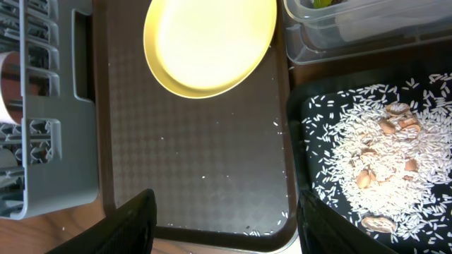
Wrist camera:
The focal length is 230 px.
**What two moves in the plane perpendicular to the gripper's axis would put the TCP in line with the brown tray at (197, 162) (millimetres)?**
36 millimetres left, 99 millimetres down.

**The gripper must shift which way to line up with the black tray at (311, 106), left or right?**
Right.

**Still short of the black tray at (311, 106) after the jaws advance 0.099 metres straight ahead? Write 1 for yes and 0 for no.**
1

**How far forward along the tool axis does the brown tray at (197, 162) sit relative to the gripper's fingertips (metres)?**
Around 0.184 metres.

